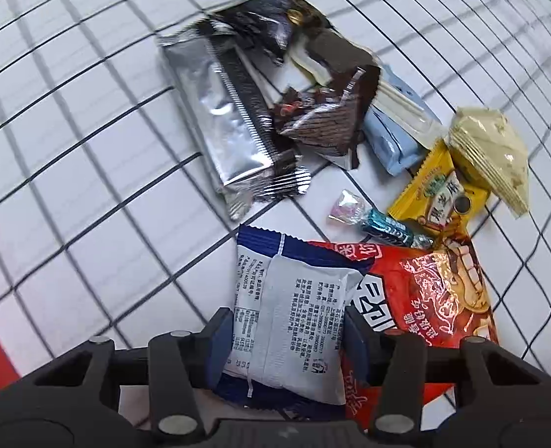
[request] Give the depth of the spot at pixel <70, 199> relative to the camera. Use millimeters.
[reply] 176
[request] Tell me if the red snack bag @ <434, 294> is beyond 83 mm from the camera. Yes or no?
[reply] Yes
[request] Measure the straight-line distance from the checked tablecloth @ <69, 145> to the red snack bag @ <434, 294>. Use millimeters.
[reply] 207
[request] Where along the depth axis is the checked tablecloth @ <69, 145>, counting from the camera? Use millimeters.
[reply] 184
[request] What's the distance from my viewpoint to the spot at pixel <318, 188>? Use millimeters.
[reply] 207
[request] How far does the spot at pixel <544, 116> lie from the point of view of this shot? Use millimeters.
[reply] 283
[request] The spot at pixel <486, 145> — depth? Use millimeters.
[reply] 189
